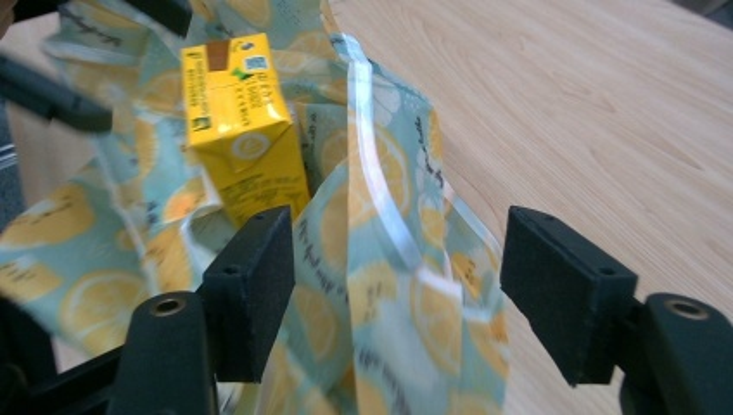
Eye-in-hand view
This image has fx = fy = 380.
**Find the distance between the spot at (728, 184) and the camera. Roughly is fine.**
26 cm

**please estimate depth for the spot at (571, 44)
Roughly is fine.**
35 cm

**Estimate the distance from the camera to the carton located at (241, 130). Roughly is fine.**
14 cm

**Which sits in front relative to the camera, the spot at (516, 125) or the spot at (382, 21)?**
The spot at (516, 125)

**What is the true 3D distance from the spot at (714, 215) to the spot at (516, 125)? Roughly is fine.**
14 cm

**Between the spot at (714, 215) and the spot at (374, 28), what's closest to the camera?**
The spot at (714, 215)

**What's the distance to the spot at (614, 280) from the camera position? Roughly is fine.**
7 cm

